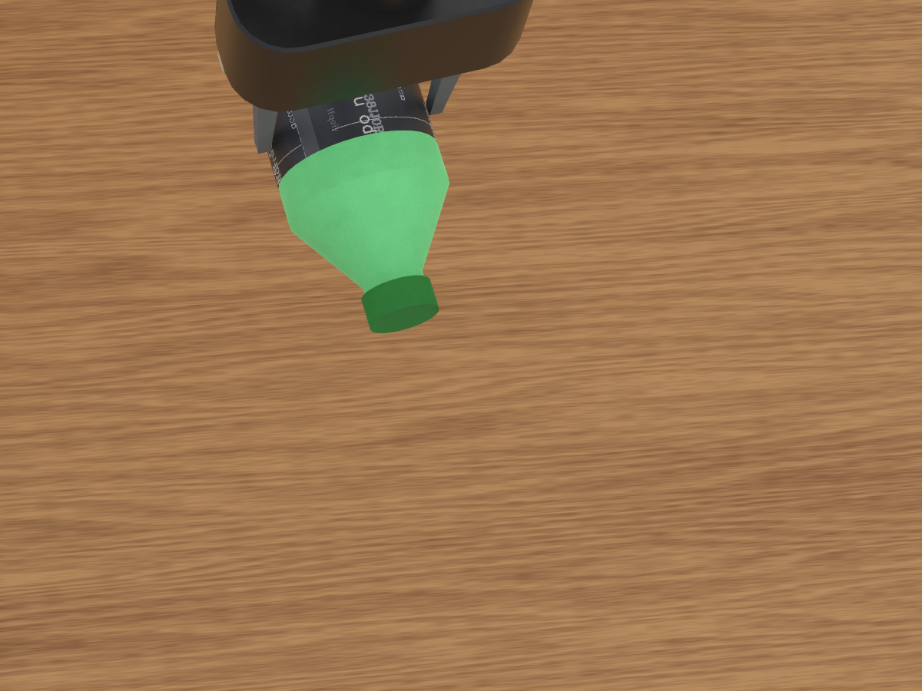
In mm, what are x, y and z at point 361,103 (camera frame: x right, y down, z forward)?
(-41, -99, 1008)

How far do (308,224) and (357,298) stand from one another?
0.862 meters

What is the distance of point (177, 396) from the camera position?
1.832 meters

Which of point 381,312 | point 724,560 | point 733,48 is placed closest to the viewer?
point 381,312

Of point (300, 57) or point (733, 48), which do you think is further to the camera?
point (733, 48)

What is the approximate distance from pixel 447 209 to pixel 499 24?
999 millimetres

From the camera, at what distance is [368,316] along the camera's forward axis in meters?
1.013

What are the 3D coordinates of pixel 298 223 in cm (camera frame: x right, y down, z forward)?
(-6.7, -5.1, 101.8)

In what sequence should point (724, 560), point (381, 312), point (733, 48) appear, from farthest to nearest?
1. point (733, 48)
2. point (724, 560)
3. point (381, 312)

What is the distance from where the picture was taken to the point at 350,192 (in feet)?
3.280

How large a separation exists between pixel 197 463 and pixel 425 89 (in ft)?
1.165

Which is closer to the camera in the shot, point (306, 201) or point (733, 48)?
point (306, 201)

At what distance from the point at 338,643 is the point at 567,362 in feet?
0.923

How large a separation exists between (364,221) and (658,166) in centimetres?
96.5

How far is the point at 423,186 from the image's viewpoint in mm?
1011

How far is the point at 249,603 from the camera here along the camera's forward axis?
1790mm

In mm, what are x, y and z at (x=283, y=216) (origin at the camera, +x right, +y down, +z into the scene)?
(-137, -100, 1889)

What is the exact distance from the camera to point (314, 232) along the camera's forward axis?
1015 mm

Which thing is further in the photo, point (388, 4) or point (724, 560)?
point (724, 560)

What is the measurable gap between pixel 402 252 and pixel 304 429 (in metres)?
0.839

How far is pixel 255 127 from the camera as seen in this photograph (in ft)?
3.301

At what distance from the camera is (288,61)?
34.91 inches

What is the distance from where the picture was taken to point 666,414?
1.879 m
